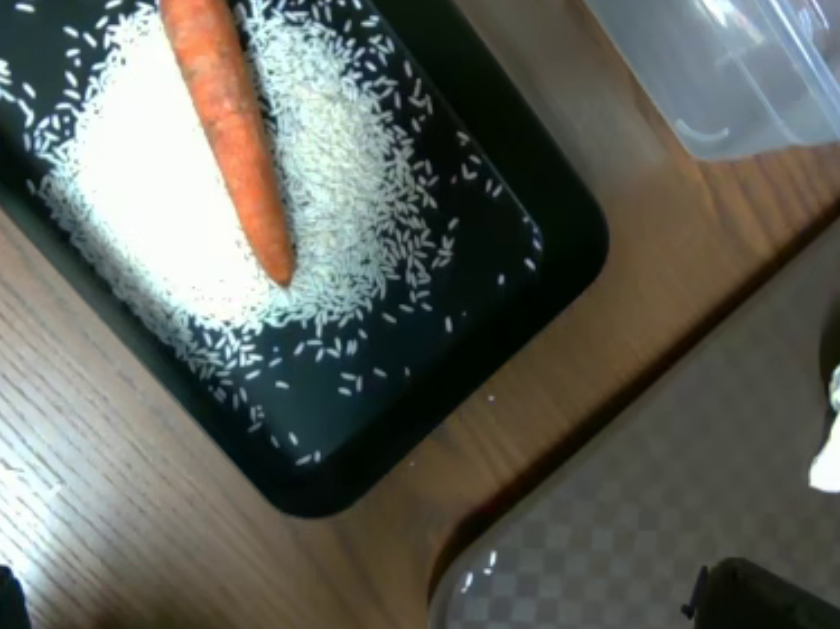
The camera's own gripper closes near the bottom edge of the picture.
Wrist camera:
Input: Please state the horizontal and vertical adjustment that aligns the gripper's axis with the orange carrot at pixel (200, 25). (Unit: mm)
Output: left: 61, up: 60
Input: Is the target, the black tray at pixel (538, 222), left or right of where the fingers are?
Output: right
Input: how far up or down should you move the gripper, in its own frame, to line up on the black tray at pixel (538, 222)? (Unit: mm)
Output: down: 27
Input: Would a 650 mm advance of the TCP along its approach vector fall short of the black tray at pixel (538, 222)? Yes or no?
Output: No
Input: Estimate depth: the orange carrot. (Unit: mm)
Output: 280
